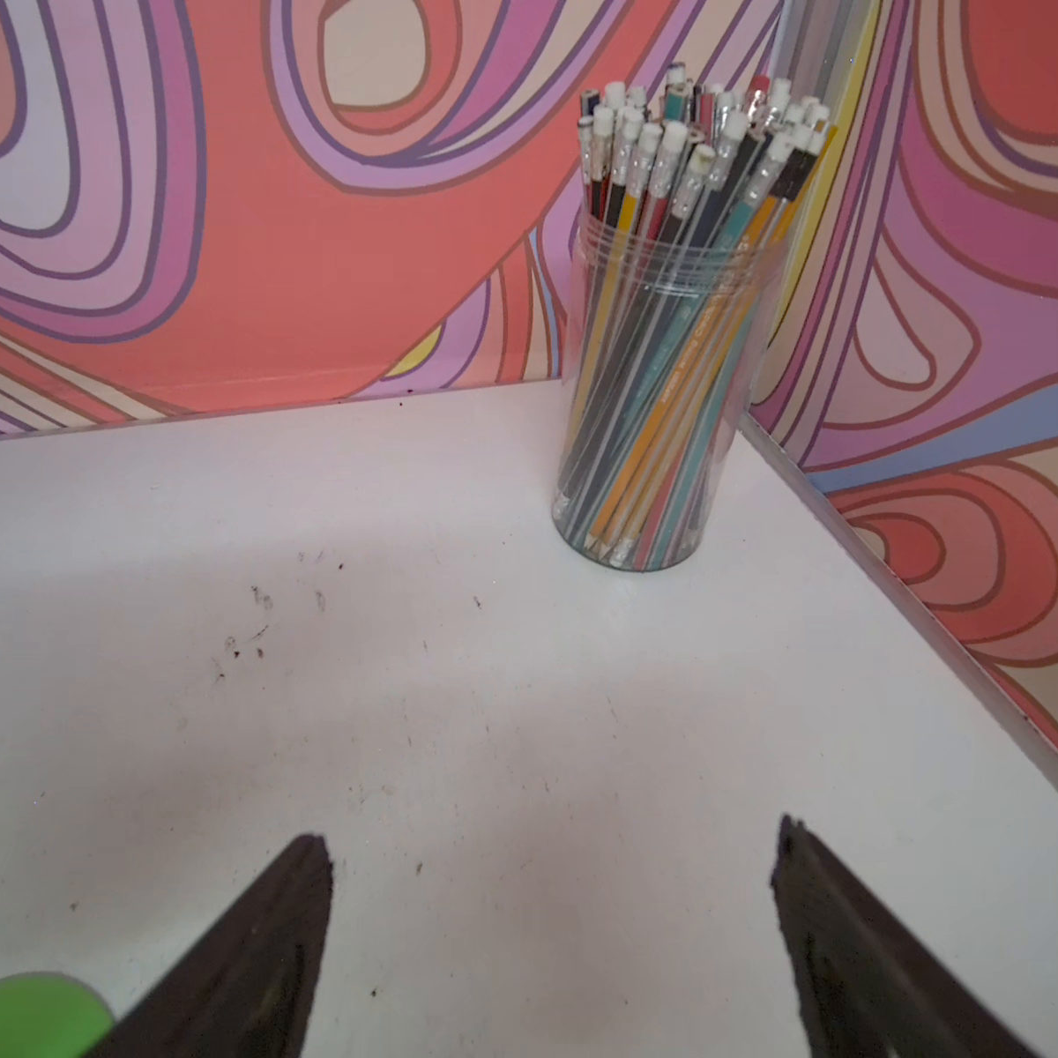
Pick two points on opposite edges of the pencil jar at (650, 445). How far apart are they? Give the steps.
Real size: about 14.7 cm
Endpoints: (632, 570), (680, 241)
Size in pixels = sqrt((680 - 632)^2 + (570 - 241)^2) = 332 px
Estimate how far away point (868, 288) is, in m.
0.369
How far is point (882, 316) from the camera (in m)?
0.363
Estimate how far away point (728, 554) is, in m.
0.318
